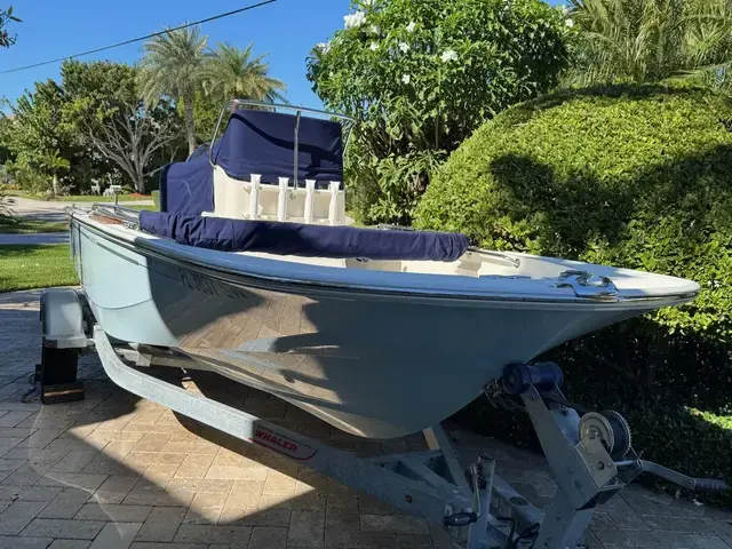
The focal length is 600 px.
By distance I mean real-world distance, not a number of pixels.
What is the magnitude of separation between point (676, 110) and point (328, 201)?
2.69 m

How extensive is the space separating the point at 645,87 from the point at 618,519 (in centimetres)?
344

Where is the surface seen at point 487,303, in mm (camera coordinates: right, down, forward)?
(448, 107, 2199)

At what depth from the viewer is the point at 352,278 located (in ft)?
7.43

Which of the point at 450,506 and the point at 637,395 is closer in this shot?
the point at 450,506

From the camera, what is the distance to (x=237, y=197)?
14.5 feet

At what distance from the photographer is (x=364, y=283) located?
2.23m

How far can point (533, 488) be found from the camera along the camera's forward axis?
3.62 m

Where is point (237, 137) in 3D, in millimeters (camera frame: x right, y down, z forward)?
(-967, -1027, 4496)

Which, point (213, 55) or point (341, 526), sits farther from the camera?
point (213, 55)

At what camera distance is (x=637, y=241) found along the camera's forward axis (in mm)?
3842

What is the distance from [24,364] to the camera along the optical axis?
5.58m

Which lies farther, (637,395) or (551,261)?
(637,395)

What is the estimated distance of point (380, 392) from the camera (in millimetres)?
2658

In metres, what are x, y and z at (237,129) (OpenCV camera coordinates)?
(-0.96, -1.08, 4.48)

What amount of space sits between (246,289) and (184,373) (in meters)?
3.20

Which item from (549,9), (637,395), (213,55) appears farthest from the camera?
(213,55)

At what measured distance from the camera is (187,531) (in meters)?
2.99

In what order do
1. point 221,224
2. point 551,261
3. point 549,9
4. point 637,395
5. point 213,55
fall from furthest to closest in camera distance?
1. point 213,55
2. point 549,9
3. point 637,395
4. point 551,261
5. point 221,224

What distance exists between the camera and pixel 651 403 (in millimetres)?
4262

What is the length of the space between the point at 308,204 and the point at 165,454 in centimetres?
204

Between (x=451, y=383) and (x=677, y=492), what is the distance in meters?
2.07

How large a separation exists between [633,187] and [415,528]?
8.34 feet
